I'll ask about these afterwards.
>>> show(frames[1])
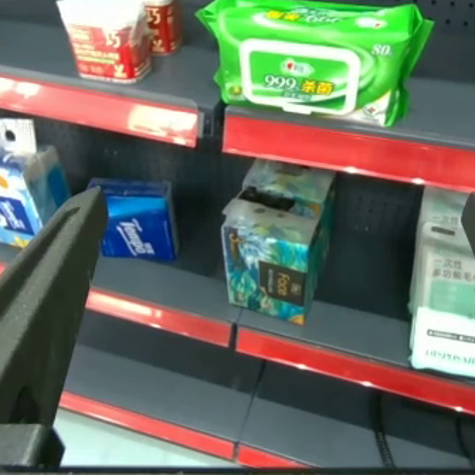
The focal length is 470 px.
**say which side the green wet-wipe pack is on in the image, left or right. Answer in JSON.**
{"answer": "right"}

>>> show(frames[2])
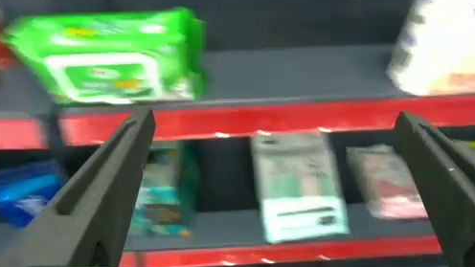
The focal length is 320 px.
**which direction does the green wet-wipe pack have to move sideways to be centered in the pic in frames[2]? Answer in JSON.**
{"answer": "right"}

